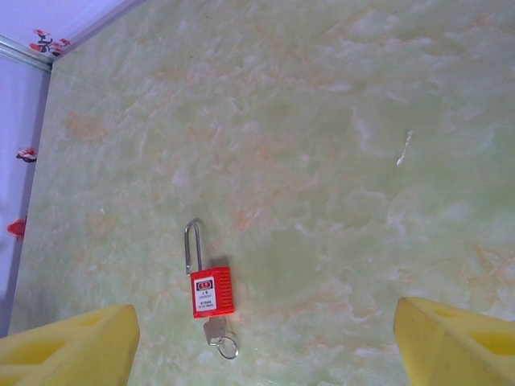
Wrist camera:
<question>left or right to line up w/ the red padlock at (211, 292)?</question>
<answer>left</answer>
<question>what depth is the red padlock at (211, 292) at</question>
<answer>30.2 cm</answer>
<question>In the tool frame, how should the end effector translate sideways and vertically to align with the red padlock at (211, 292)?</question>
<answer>left: 4.9 cm; down: 14.1 cm</answer>
